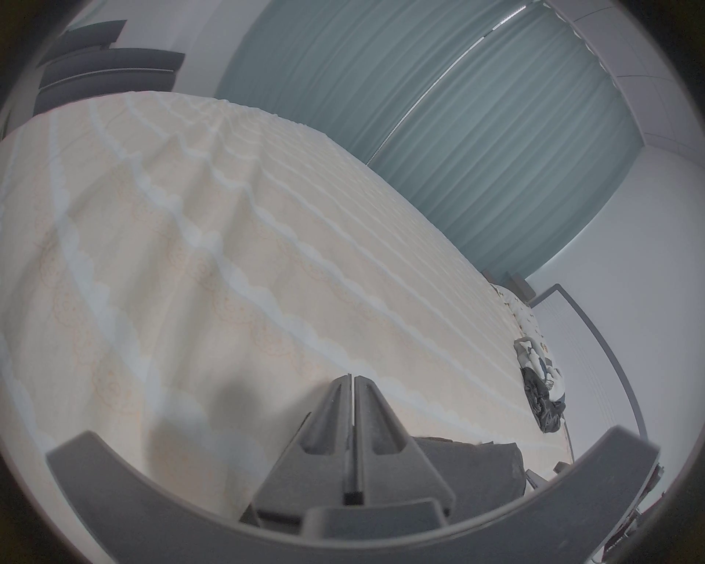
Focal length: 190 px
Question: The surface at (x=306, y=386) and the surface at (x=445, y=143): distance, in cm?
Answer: Best guess: 155.0cm.

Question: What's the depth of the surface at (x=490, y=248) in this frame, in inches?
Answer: Around 54.1in.

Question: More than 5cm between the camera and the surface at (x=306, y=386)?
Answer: yes

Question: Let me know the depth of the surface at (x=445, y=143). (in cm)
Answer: 105.2cm from the camera.

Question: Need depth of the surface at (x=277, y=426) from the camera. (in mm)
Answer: Roughly 76mm.

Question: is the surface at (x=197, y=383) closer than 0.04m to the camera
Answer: no

